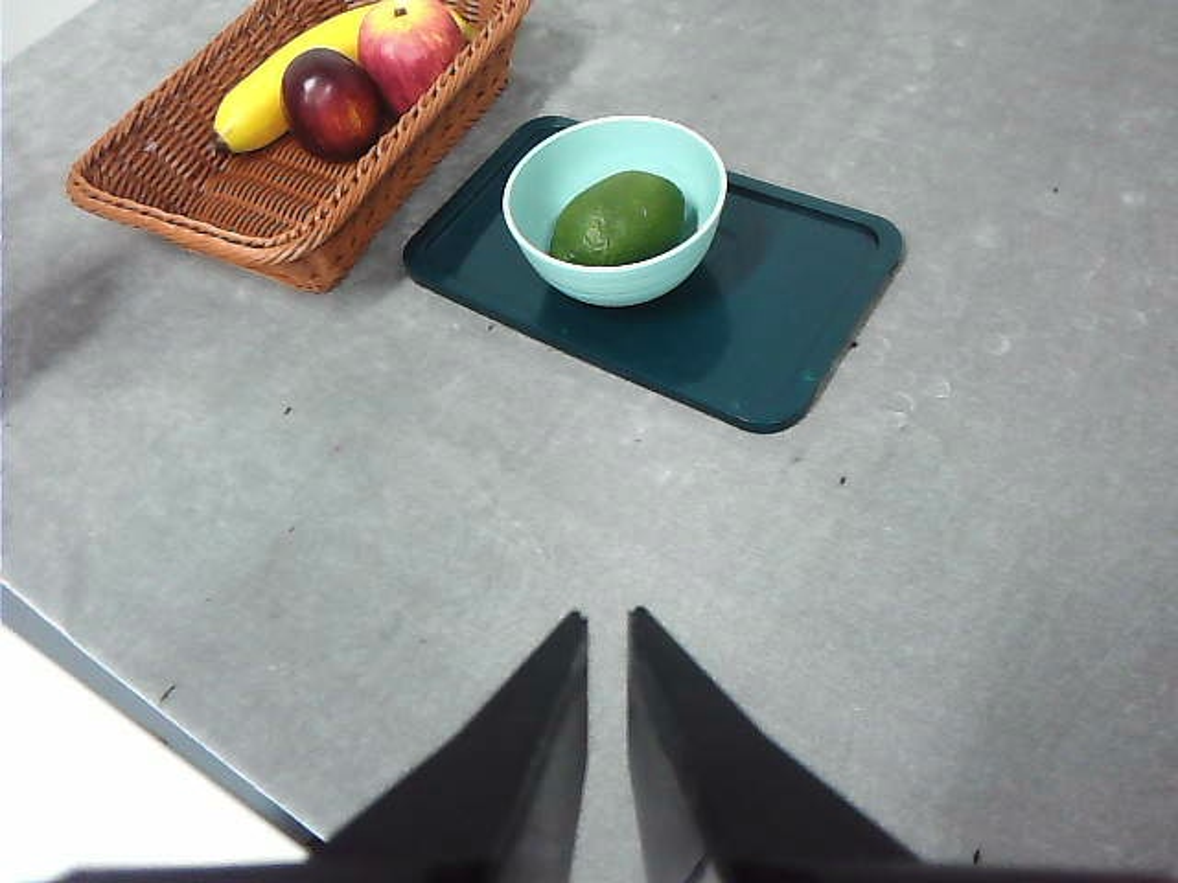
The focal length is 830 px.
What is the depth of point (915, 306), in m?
0.46
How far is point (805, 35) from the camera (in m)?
0.60
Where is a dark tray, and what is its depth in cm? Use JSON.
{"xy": [790, 304], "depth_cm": 46.1}
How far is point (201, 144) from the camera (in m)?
0.56
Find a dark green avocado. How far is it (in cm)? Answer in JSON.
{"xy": [623, 217], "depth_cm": 44.2}
